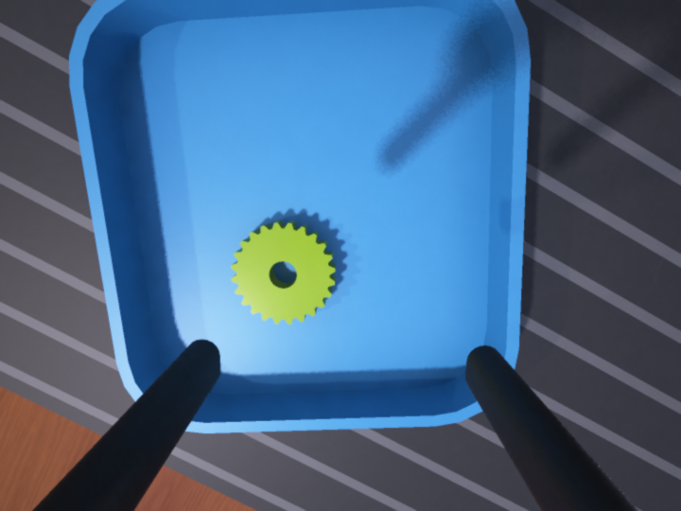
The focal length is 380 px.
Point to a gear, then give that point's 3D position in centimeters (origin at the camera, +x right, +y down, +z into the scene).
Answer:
[275, 290], at (-3.8, 2.1, 22.1)

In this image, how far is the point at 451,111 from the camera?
21.2 cm

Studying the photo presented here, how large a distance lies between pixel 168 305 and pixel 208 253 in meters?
0.043

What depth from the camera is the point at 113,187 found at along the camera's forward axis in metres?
0.206

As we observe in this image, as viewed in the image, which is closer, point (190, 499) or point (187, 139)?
point (187, 139)

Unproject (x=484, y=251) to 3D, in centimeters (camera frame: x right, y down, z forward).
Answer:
(8.7, -0.3, 22.7)

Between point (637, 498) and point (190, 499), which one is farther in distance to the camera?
point (190, 499)

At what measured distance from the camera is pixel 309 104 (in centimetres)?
21.3

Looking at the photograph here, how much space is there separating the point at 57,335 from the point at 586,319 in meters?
0.340

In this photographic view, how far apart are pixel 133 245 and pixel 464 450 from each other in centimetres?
25.1

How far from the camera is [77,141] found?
223mm

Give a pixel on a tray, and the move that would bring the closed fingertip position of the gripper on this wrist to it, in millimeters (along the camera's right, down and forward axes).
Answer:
(325, 154), offset (-9, -92, 102)

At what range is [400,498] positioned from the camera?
26.3cm

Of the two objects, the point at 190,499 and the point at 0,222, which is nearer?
the point at 0,222

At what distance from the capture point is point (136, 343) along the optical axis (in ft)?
0.726

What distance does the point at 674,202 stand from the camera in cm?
22.2

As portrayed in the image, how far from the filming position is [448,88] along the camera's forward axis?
21.0 centimetres

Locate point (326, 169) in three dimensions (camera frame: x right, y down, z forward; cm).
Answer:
(-0.8, -5.0, 22.0)

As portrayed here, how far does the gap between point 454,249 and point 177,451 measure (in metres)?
0.231
